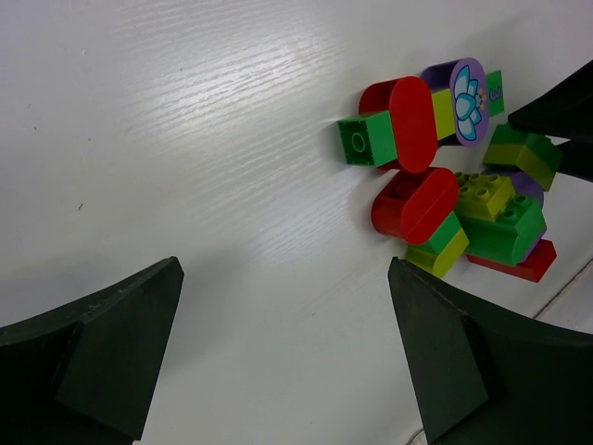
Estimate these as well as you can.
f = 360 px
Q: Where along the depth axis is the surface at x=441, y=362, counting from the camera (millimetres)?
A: 98 mm.
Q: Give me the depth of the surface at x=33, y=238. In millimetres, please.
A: 175 mm.
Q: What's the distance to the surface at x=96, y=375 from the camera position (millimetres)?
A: 89 mm.
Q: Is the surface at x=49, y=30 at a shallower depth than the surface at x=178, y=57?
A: Yep.
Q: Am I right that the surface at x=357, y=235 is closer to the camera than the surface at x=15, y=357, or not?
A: Nope.
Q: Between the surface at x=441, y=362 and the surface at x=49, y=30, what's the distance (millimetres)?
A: 208 mm.
